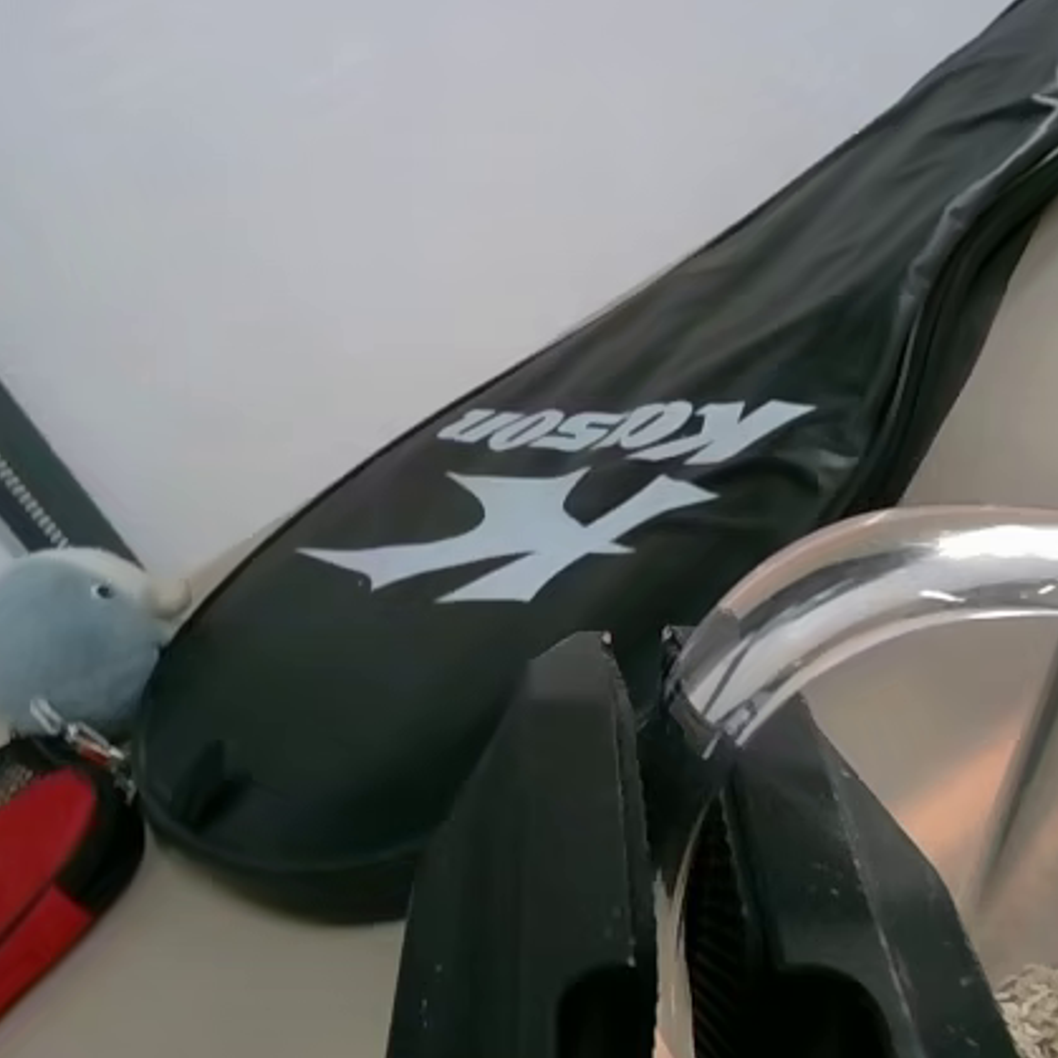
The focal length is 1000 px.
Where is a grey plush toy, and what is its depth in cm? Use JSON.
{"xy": [66, 635], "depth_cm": 33.4}
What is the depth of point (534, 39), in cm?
65.3
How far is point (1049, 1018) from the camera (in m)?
0.147
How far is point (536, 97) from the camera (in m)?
0.665
